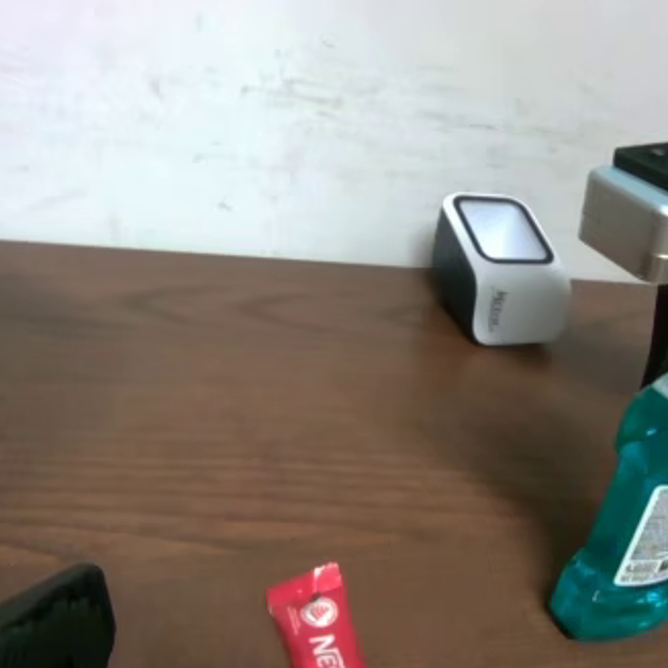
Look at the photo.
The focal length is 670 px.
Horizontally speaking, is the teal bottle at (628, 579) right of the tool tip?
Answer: yes
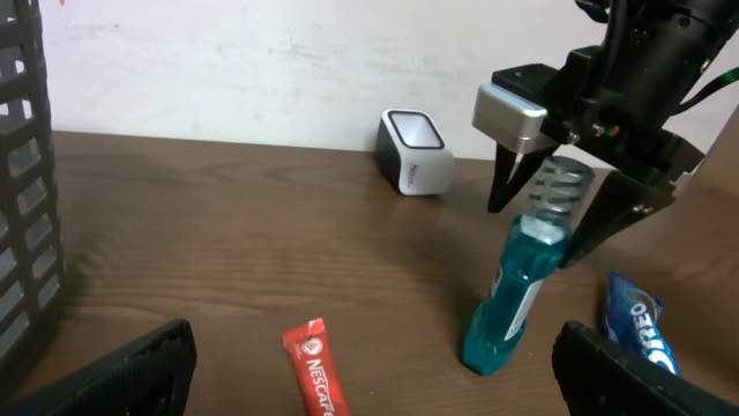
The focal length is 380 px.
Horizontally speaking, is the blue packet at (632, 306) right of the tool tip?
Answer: yes
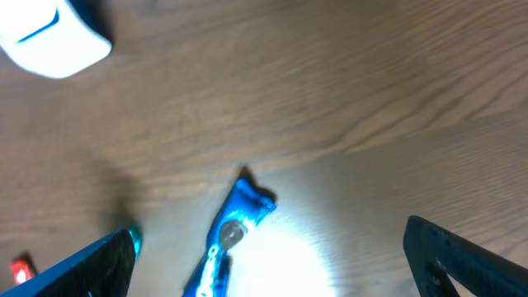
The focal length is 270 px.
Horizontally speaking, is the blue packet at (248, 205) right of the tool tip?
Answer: no
